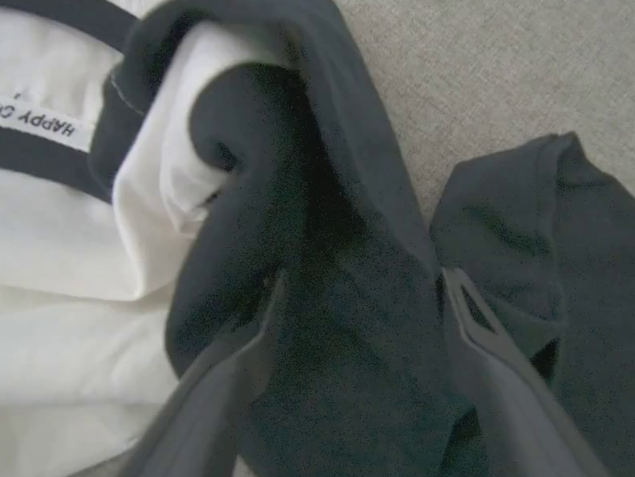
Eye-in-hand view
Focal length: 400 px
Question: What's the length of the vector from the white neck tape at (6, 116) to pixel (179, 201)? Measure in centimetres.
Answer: 7.6 centimetres.

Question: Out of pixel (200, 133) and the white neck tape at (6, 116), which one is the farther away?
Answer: The white neck tape at (6, 116).

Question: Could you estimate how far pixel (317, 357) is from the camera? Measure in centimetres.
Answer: 12.8 centimetres.

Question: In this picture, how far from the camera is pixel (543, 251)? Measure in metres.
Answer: 0.127 metres.

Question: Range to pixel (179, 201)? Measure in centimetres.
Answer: 10.2 centimetres.

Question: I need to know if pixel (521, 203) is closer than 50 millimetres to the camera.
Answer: No.

